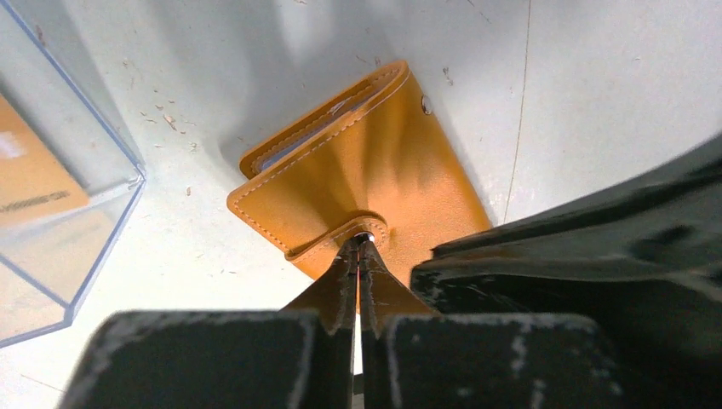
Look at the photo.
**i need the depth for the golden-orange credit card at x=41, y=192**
about 129 mm

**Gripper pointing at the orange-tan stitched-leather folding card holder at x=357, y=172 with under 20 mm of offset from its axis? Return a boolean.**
false

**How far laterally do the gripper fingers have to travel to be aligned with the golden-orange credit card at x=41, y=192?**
left: 113 mm

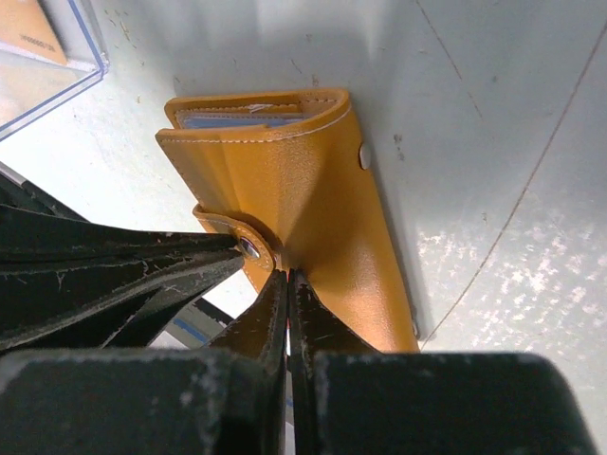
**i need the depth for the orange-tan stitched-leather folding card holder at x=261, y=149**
about 106 mm

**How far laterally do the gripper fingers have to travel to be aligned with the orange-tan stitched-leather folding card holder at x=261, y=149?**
left: 7 mm

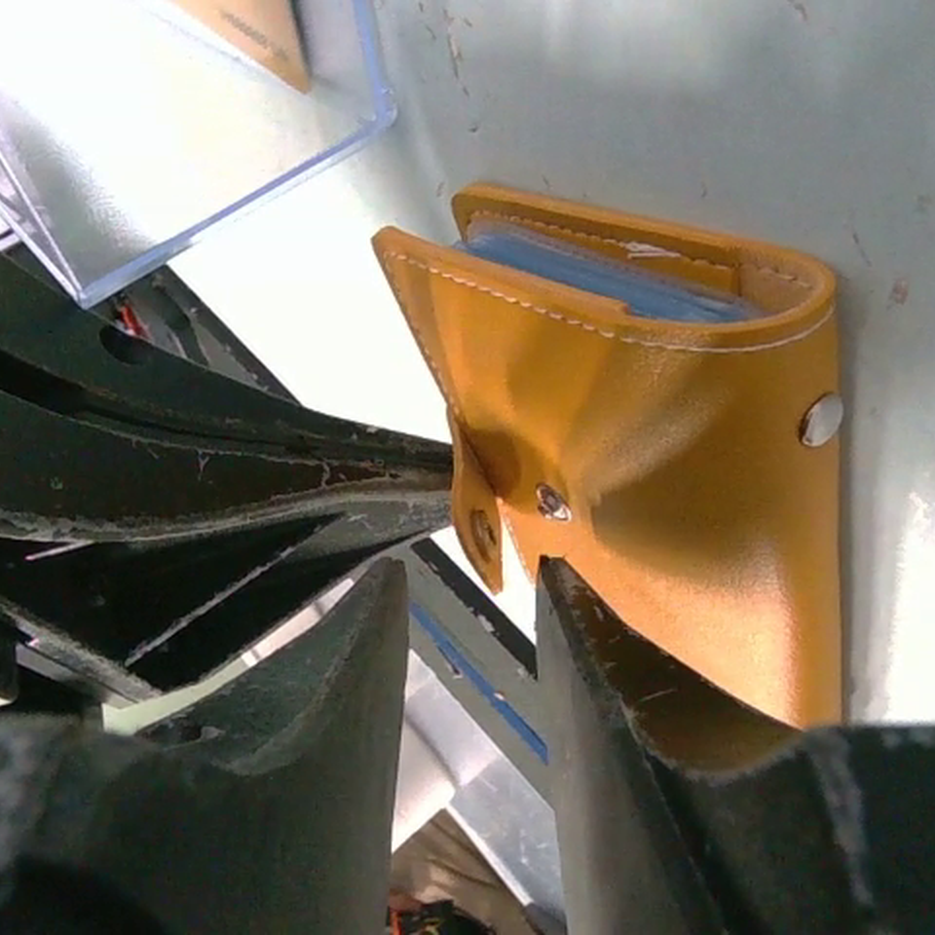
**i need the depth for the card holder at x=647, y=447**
about 112 mm

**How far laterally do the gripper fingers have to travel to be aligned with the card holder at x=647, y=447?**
right: 24 mm

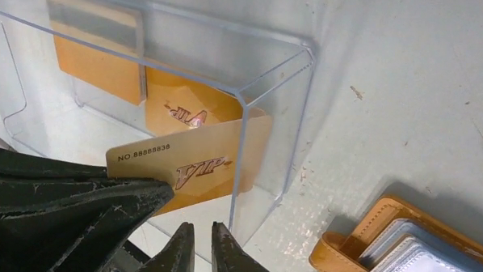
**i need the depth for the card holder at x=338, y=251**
about 187 mm

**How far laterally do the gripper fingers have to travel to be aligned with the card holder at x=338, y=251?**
right: 73 mm

